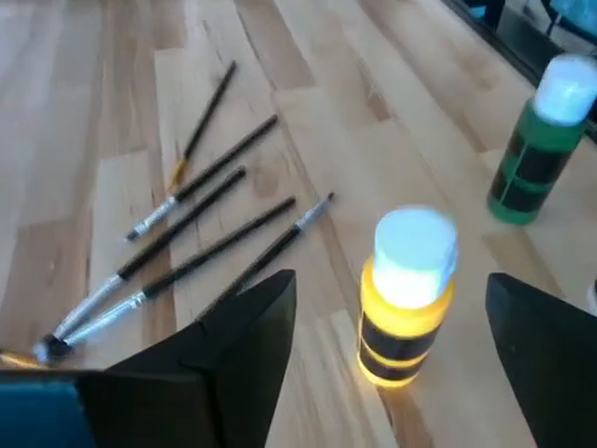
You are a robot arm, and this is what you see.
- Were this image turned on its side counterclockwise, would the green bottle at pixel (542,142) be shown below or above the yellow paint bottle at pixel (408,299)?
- Above.
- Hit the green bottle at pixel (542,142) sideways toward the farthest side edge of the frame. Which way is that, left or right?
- Left.
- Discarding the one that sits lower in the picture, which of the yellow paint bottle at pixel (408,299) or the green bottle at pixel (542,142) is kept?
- The green bottle.
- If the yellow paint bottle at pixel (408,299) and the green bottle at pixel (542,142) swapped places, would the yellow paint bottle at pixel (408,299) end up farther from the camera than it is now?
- Yes.
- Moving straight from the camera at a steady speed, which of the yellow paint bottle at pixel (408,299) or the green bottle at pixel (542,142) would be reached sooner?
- The yellow paint bottle.
